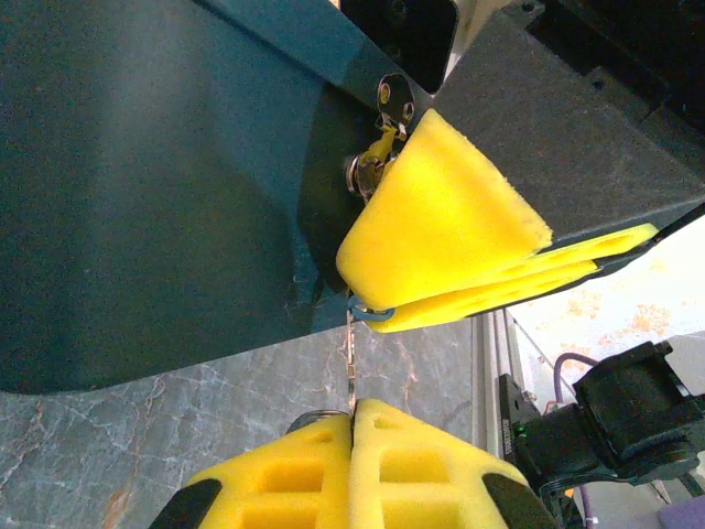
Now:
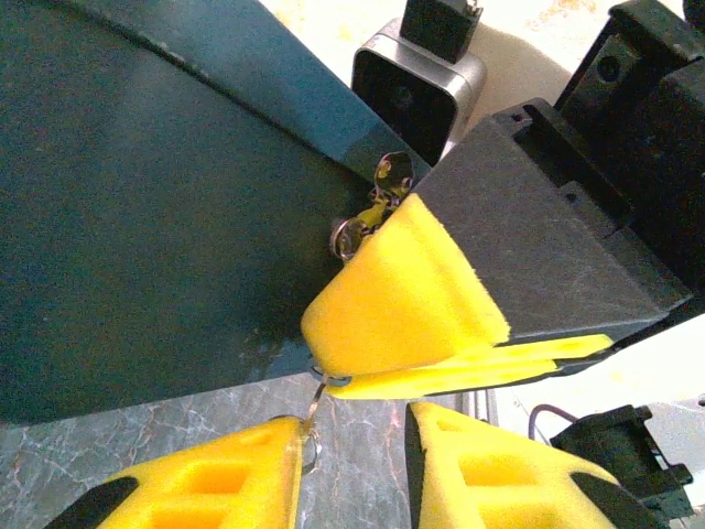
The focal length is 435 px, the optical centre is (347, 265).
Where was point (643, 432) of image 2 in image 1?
[665, 366]
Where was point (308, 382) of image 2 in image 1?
[321, 340]
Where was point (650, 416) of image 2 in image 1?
[671, 350]
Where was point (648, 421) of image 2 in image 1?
[669, 355]
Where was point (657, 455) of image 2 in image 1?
[680, 387]
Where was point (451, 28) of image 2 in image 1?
out of view
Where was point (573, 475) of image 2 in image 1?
on the gripper
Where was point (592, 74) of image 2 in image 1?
out of view
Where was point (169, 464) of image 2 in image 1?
on the gripper
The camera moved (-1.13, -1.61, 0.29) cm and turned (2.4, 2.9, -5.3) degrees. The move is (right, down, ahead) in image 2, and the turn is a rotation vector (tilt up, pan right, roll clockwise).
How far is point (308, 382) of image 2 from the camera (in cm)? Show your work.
Same point in image 1: (321, 340)
Lens distortion: small
With the camera's turn undone = (321, 340) rotated by (-2.4, -2.9, 5.3) degrees = (291, 355)
Parallax in y = 355 - 382 = -27 px
Pixels from centre = 355 - 265 = 90 px
Depth = (focal length * move down - pixels from centre * move ahead) / parallax = (435 * (-1.61) - 90 * 0.29) / (-27) = (-700.35 - 26.1) / (-27) = -726.45 / (-27) = 26.9 cm
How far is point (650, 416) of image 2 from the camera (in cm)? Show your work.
Same point in image 1: (671, 350)
Lens distortion: small
With the camera's turn undone = (671, 350) rotated by (-2.4, -2.9, 5.3) degrees = (631, 394)
Parallax in y = 394 - 416 = -22 px
Pixels from centre = 394 - 265 = 129 px
Depth = (focal length * move down - pixels from centre * move ahead) / parallax = (435 * (-1.61) - 129 * 0.29) / (-22) = (-700.35 - 37.41) / (-22) = -737.76 / (-22) = 33.5 cm
